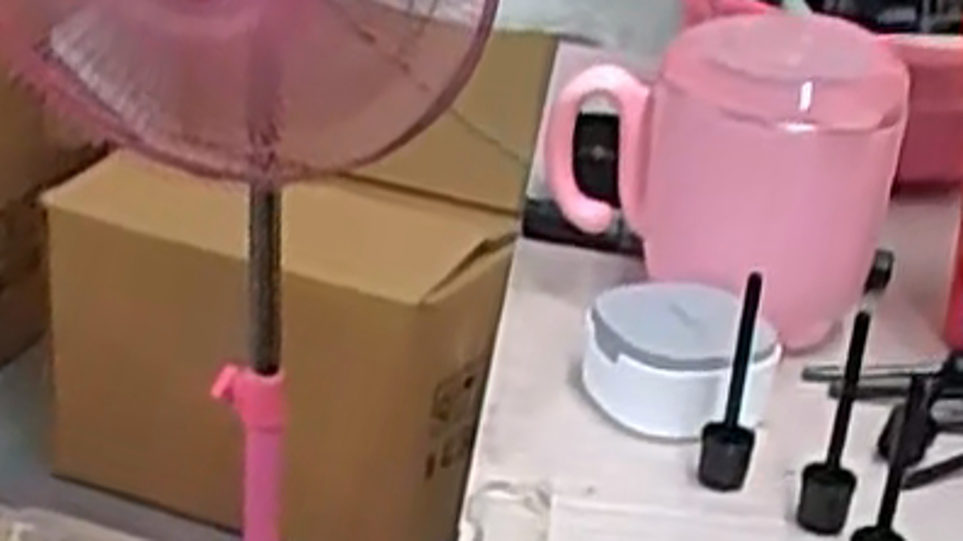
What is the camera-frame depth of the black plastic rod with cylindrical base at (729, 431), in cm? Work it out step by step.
Opposite edges: (760, 273), (717, 491)
Real size across the line of sight ≈ 6.2 cm
Size in pixels = sqrt((760 - 717)^2 + (491 - 273)^2) = 222 px
Focal length ≈ 1680 px
Distance = focal length * real size / size in pixels = 1680 * 6.2 / 222 = 46.9 cm
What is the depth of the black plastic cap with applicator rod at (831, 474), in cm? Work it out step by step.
Opposite edges: (870, 313), (809, 532)
Real size across the line of sight ≈ 6.1 cm
Size in pixels = sqrt((870 - 809)^2 + (532 - 313)^2) = 227 px
Distance = focal length * real size / size in pixels = 1680 * 6.1 / 227 = 45.1 cm
